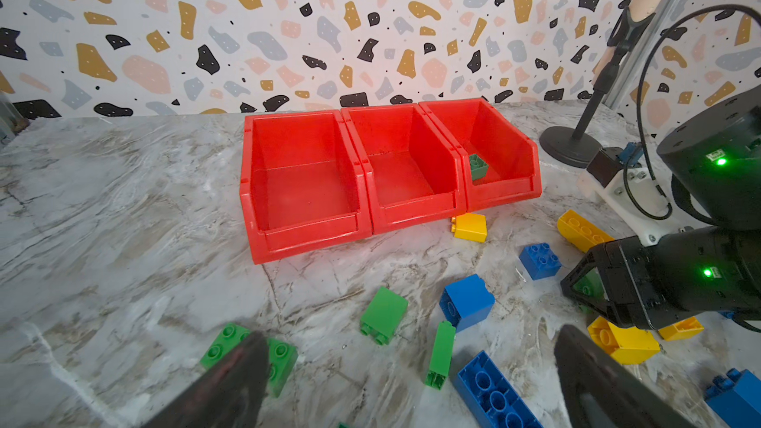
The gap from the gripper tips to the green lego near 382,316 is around 0.191 m.
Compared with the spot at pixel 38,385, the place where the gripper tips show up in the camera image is higher.
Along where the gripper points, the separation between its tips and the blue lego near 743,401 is 0.072 m.
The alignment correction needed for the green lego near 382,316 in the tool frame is 0.023 m to the left and 0.138 m down.
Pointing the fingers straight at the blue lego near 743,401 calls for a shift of 0.274 m to the right and 0.167 m down.
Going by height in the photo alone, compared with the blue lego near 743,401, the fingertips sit higher.
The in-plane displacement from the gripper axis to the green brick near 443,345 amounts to 0.030 m to the right and 0.135 m down.
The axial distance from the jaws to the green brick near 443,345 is 0.099 m.
